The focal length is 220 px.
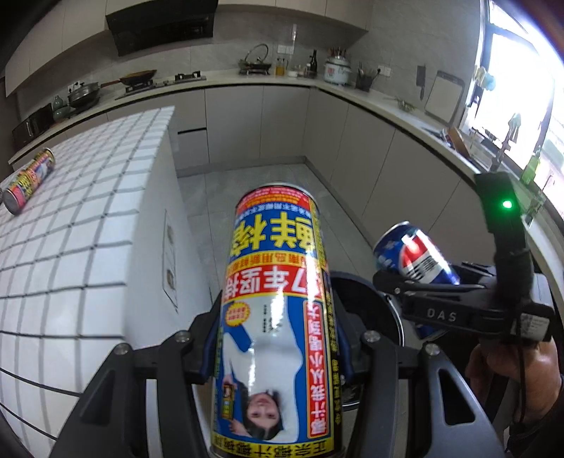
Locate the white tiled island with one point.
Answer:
(88,218)

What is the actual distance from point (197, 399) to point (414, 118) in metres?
1.572

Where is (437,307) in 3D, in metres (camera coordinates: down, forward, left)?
(0.041, 0.101, -0.100)

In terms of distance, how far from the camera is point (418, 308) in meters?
0.114

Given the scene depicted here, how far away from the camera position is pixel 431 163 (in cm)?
73.4

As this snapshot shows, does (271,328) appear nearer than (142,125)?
Yes

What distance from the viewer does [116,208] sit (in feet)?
0.540

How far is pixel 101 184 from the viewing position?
0.190 m

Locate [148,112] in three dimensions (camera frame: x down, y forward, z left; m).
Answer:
(-0.321, 0.395, 0.317)

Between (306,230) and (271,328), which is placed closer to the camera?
(271,328)

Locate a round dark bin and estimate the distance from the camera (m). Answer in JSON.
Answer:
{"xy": [370, 310], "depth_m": 0.377}

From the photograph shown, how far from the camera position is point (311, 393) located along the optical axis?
0.190 ft

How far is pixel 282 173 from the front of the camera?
1.833 metres

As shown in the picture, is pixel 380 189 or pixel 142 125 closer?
pixel 142 125

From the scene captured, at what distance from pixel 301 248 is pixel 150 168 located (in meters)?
0.224

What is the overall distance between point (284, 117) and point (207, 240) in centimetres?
116.7

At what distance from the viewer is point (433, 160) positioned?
72.2 centimetres

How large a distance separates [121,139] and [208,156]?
1.478 meters

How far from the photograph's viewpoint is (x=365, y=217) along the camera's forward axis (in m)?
1.327
